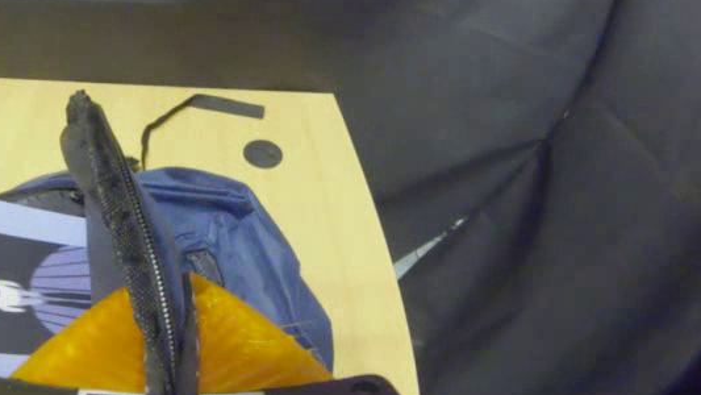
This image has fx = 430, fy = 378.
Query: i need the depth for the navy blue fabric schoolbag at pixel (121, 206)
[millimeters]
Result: 120
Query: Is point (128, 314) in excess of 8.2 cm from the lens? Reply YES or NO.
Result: YES.
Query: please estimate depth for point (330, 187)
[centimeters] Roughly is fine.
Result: 59
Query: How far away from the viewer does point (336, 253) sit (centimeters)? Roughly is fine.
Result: 53
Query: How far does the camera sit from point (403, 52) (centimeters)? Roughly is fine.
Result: 63
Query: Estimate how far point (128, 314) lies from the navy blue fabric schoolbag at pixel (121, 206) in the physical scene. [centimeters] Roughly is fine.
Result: 4
